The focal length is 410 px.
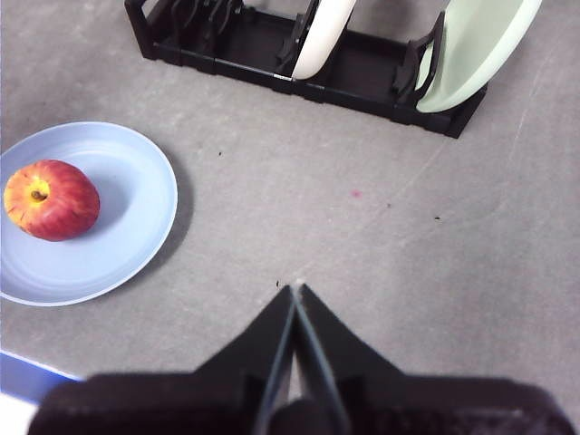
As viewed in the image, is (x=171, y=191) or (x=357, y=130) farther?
(x=357, y=130)

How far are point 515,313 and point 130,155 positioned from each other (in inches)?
16.87

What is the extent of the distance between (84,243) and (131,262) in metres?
0.057

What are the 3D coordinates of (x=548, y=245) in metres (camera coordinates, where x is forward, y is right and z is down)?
(0.439, 0.269, 0.031)

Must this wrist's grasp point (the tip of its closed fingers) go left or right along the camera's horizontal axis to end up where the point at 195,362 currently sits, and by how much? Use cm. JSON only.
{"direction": "left", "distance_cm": 9.1}

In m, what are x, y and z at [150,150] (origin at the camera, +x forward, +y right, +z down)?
(0.433, -0.155, -0.069)

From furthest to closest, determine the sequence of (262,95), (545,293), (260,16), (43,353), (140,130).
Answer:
(260,16), (262,95), (140,130), (545,293), (43,353)

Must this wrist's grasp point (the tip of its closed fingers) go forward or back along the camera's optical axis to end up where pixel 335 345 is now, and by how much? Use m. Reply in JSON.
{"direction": "back", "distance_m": 0.044}

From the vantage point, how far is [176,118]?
1.595ft

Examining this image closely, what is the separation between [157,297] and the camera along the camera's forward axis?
392mm

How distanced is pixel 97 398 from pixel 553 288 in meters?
0.466

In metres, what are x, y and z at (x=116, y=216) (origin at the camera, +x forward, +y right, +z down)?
(0.426, -0.188, 0.000)

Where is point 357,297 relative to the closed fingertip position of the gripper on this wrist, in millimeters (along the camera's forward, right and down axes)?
(269, 59, 55)

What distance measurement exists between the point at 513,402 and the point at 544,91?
0.597 meters

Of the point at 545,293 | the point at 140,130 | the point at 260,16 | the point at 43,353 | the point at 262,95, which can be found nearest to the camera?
the point at 43,353

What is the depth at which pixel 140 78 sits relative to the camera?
50.8cm

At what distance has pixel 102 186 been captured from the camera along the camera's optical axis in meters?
0.441

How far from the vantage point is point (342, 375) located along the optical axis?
78 millimetres

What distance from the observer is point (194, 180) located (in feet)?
1.481

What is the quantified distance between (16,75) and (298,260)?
16.33 inches

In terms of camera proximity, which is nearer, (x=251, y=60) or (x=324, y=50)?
(x=324, y=50)

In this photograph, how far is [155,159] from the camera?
43.2 cm

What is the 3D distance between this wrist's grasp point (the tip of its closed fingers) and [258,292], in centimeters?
27.3

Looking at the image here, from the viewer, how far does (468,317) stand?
1.312 feet

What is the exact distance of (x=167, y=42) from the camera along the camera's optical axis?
50.5cm

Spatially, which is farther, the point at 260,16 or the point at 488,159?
the point at 260,16

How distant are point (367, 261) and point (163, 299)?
20.5 cm
